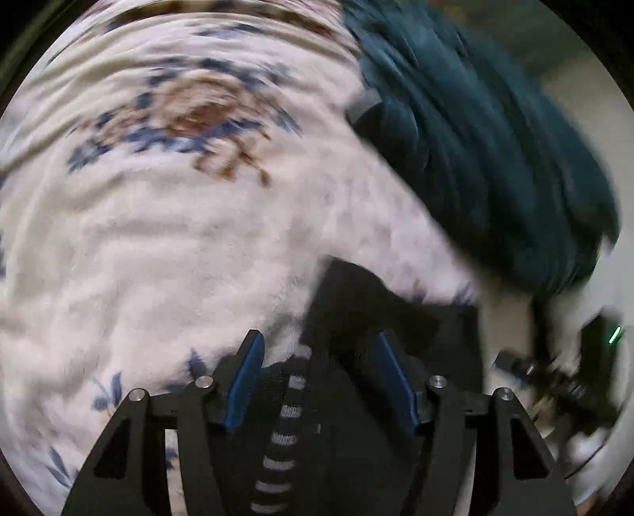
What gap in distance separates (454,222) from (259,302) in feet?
0.805

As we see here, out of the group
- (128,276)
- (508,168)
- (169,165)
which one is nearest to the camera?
(128,276)

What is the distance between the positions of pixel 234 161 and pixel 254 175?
22mm

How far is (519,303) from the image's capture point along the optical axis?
1.363 ft

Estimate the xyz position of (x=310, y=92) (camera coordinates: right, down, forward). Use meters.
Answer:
(-0.008, -0.216, 0.241)

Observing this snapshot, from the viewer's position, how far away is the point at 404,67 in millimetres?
269

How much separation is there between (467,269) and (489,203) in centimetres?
11.0

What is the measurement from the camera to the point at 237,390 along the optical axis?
0.250ft

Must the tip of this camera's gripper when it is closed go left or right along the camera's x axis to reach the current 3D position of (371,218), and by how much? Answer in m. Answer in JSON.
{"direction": "right", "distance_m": 0.055}

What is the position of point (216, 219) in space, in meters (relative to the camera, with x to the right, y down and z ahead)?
(-0.074, -0.036, 0.166)

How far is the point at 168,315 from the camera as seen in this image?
13.6 centimetres

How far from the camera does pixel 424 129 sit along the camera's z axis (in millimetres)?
247

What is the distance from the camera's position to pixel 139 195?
0.460 feet

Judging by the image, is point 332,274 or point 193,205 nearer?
point 193,205

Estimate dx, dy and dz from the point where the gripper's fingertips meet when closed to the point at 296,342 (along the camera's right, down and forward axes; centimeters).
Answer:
(-1.5, 2.0, 4.4)

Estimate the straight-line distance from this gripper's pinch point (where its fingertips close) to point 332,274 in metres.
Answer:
0.078

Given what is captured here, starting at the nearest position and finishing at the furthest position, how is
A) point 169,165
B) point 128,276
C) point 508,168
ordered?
point 128,276, point 169,165, point 508,168

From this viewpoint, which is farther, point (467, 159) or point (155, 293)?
point (467, 159)

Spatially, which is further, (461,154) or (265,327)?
(461,154)

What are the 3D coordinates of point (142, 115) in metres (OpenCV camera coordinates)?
(-0.163, -0.142, 0.147)

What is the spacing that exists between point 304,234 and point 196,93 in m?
0.187

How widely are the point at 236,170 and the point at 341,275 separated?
0.126 metres

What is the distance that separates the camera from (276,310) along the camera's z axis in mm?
173

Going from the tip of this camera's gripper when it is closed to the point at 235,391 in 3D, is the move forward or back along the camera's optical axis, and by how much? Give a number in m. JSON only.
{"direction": "back", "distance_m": 0.056}

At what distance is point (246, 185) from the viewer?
184 millimetres

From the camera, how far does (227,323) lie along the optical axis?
15.3 centimetres

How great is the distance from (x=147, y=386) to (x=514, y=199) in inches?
15.89
